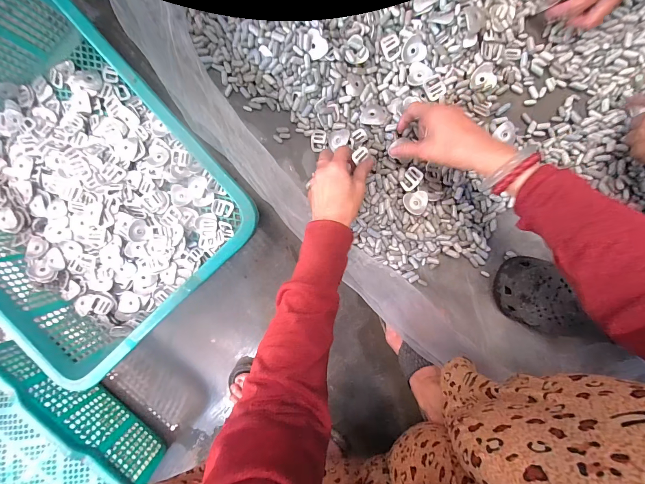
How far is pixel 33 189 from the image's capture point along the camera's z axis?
47.1 cm

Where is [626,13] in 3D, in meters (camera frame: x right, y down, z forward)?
(0.416, -0.312, 0.410)

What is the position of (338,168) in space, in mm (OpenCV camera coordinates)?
(20, -90, 372)

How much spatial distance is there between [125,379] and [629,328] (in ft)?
2.275

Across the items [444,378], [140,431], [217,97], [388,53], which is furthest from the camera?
[140,431]

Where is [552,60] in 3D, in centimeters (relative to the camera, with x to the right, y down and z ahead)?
(33.2, -26.1, 43.2)

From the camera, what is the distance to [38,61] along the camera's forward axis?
0.481m

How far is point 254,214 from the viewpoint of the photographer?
0.370m

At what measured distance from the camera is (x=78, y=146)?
0.469m

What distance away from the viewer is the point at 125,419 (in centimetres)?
52.3

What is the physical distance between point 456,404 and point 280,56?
0.497m

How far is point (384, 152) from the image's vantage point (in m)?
0.440

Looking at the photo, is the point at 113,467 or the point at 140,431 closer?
the point at 113,467

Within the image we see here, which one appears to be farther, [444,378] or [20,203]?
[20,203]

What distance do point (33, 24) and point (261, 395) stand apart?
2.021ft

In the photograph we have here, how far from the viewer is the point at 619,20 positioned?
413 mm

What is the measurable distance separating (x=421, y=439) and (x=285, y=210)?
319 mm

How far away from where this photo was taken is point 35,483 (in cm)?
55.7

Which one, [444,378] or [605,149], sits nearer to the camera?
[444,378]

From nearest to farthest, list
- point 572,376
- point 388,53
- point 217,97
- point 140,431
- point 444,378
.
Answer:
point 572,376, point 444,378, point 217,97, point 388,53, point 140,431

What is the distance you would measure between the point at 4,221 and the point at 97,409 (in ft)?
1.107

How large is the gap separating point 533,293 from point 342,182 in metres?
0.311

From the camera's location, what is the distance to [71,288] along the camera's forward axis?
471 millimetres
